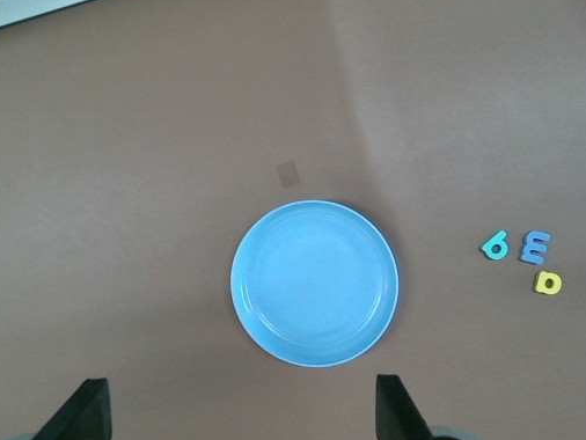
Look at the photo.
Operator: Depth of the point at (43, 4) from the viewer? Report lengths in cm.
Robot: Looks like 58.4 centimetres.
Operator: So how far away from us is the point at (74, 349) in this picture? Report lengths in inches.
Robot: Depth: 23.2 inches.
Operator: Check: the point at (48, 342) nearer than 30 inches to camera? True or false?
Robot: true
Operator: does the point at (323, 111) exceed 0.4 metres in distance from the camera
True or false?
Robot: true
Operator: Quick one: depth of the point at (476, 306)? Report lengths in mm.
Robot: That's 537 millimetres.
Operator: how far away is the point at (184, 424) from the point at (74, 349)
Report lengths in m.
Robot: Roughly 0.179 metres.
